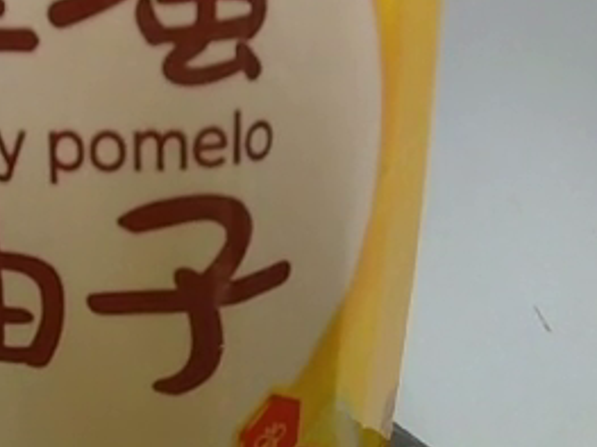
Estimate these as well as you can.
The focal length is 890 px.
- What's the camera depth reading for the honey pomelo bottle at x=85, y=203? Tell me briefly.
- Estimated at 61 mm.
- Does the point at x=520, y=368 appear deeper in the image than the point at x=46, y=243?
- Yes
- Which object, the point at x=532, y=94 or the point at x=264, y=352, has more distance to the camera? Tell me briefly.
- The point at x=532, y=94 is deeper.
